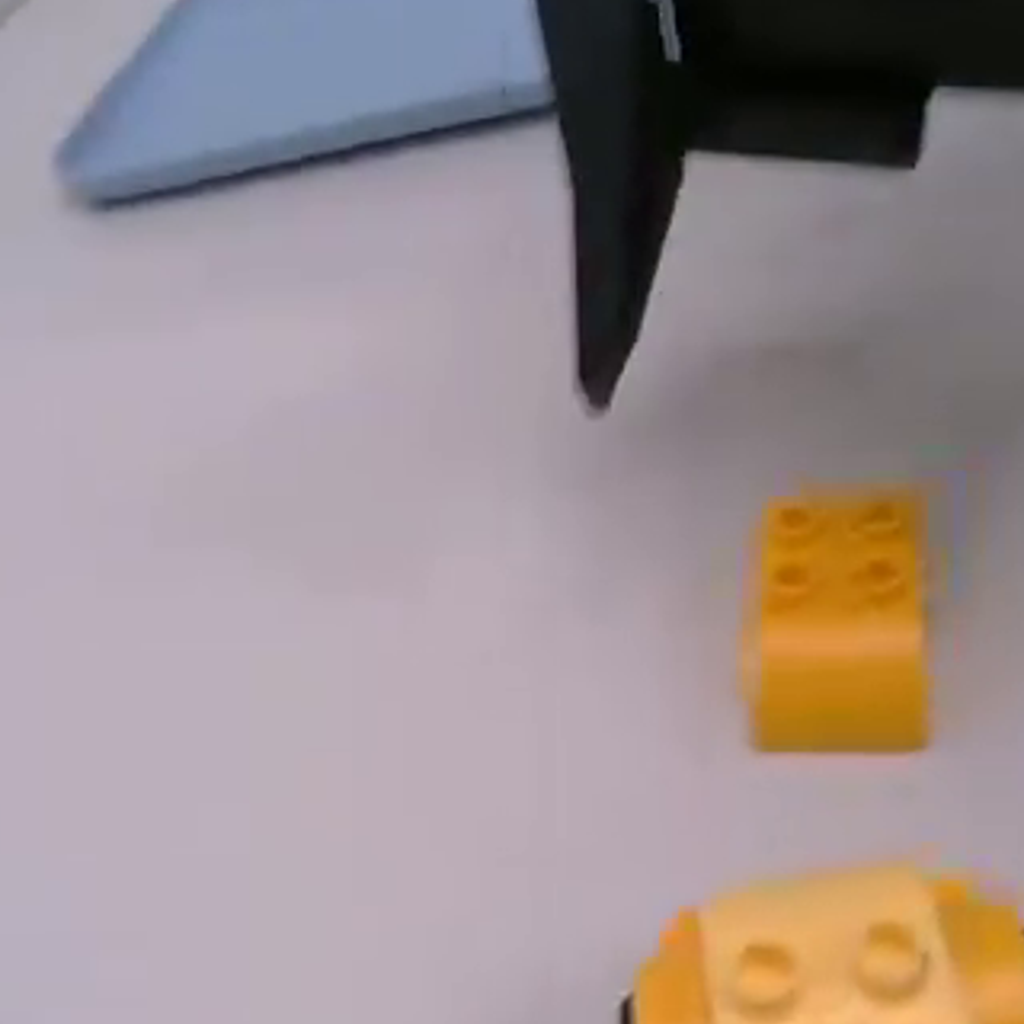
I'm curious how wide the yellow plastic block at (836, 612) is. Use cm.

About 3.2 cm.

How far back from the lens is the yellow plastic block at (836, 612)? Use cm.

Depth: 23.0 cm.

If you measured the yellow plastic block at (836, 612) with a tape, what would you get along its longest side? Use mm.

Roughly 51 mm.

